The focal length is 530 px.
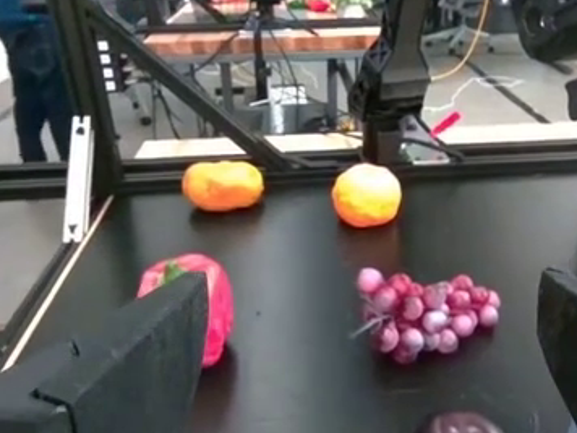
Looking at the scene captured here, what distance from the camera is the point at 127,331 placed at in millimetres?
79

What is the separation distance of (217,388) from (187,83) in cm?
37.3

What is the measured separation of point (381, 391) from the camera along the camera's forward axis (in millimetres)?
382

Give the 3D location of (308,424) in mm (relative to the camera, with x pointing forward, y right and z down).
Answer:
(363, 15, 143)

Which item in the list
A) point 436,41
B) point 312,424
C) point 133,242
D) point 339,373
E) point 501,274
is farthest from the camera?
point 436,41

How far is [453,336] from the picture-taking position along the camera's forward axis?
40.0cm

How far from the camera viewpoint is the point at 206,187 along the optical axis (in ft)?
2.018

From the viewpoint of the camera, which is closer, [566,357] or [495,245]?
[566,357]

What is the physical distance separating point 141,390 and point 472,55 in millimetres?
4893

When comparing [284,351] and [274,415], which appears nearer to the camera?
[274,415]

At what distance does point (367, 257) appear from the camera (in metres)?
0.535

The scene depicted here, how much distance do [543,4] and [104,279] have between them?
17.65 inches

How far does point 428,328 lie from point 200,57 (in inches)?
56.98

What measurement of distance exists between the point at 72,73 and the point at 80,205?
0.491ft

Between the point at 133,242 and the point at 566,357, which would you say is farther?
the point at 133,242

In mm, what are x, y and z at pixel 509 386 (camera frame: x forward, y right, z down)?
(374, 163, 125)

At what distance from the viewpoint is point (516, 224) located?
56.8 cm

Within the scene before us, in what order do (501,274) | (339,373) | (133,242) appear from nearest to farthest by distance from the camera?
(339,373) → (501,274) → (133,242)

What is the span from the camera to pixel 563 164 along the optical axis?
0.674m

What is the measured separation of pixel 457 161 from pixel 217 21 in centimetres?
125.0

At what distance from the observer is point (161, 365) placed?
84mm

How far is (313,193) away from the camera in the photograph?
665 millimetres

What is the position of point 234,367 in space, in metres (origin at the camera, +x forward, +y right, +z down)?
(0.416, -0.041, 0.117)
